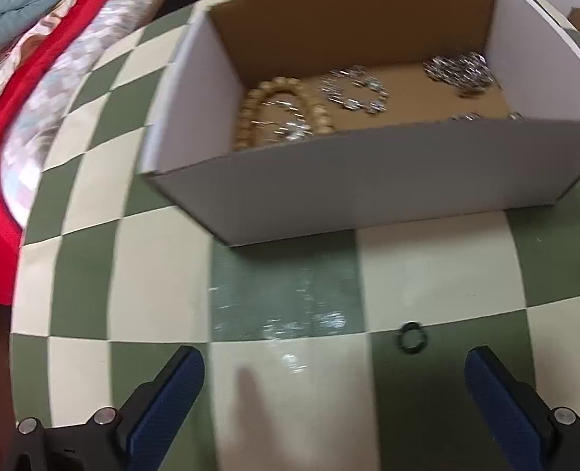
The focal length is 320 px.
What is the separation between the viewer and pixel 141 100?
0.801 feet

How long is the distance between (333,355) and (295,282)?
0.125 feet

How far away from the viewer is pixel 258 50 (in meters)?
0.177

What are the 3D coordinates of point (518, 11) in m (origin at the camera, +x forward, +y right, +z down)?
(0.107, 0.116, -0.126)

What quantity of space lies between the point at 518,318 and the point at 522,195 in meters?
0.057

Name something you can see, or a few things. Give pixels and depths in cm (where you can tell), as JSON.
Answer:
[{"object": "dark ring", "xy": [413, 337]}, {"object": "bench", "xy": [435, 266], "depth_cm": 13.3}, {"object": "box", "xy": [383, 172], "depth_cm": 10.5}]

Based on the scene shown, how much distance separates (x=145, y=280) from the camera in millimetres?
172

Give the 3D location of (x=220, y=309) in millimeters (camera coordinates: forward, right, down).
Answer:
(153, -35, 36)

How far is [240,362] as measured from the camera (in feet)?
0.460

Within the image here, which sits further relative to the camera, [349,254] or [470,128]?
[349,254]

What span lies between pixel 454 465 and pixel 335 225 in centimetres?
12.4

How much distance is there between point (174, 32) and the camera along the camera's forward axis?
0.940 ft

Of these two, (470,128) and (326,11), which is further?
(326,11)

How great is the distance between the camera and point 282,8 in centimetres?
14.9

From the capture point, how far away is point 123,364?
0.157m

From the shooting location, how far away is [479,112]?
6.12 inches

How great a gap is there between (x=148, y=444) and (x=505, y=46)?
0.248m

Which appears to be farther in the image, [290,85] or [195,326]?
[290,85]
